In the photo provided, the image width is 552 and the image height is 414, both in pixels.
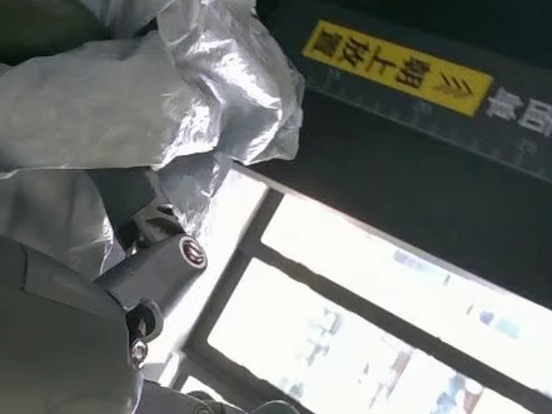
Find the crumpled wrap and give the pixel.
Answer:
[73,94]

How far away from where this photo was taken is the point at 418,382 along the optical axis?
231.3 centimetres

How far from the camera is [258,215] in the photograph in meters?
2.62

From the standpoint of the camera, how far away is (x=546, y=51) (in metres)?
0.27

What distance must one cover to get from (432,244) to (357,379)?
224.5cm

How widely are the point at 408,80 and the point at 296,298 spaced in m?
2.31

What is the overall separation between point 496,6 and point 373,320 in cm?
223.1

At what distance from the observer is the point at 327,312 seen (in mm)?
2483

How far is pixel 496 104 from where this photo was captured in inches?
10.73

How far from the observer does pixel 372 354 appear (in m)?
2.39

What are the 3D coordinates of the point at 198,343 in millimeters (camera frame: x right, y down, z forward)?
(-374, 652, 2548)

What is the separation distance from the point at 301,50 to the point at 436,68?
0.07 meters

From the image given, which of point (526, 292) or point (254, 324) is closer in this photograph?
point (526, 292)

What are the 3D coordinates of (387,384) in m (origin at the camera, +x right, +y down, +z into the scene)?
(0.454, 0.744, 2.343)

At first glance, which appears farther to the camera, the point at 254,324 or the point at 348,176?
the point at 254,324

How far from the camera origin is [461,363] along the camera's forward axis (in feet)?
7.50

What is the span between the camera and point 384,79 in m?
0.29
